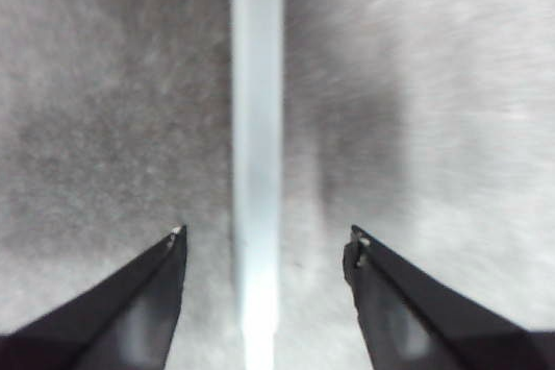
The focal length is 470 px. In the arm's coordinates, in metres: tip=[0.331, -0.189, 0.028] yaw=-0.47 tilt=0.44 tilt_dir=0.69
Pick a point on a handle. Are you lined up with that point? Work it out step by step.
Handle: pixel (257, 158)
Where the gripper would land: (266, 242)
Offset right in the picture ≈ -0.003 m
Offset up in the picture ≈ 0.024 m
Picture right, in the arm's axes = (cos(yaw), sin(yaw)) = (cos(-0.47), sin(-0.47)) = (0.892, -0.453)
Picture up, in the arm's axes = (-sin(yaw), cos(yaw)) = (0.453, 0.892)
Move = offset right × picture right + offset up × picture up = -0.003 × (0.892, -0.453) + 0.024 × (0.453, 0.892) = (0.008, 0.023) m
Goal = tip + move = (0.331, -0.189) + (0.008, 0.023) = (0.339, -0.166) m
Distance to move = √(0.008² + 0.023²) = 0.024 m
Lined up (within 0.02 m)? 0.024 ≥ 0.02, so no
